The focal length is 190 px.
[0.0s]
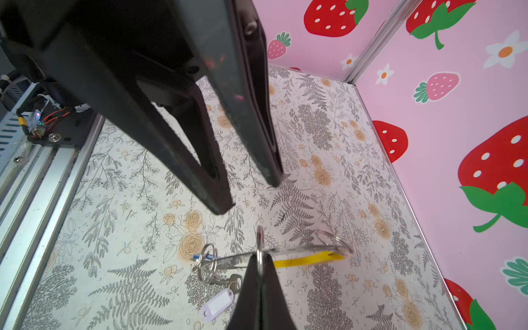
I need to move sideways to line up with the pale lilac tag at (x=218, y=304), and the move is 2.4 inches left.
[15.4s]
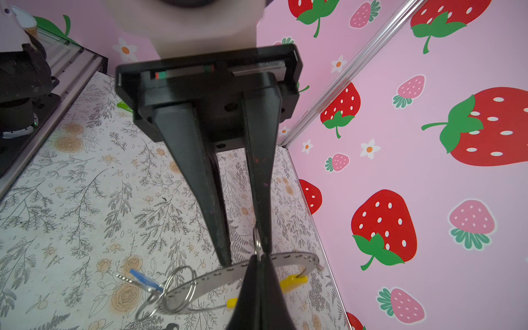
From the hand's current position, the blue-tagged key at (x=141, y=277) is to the left.
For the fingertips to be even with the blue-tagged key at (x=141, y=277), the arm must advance 5.2 inches.
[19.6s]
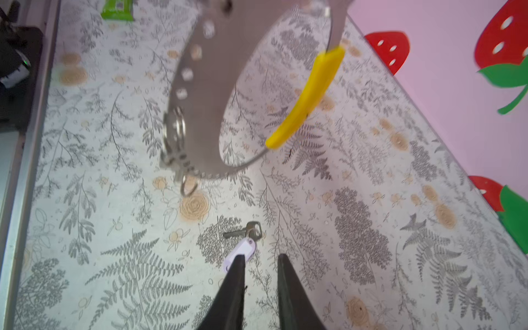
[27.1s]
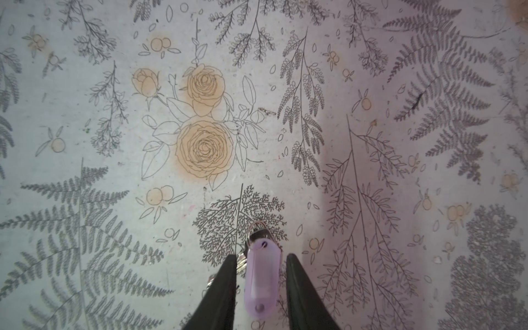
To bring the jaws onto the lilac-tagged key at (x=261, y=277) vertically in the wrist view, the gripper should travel 1.1 inches down.
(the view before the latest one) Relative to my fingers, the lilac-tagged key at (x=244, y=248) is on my left.
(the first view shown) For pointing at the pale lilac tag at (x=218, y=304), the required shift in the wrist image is down.
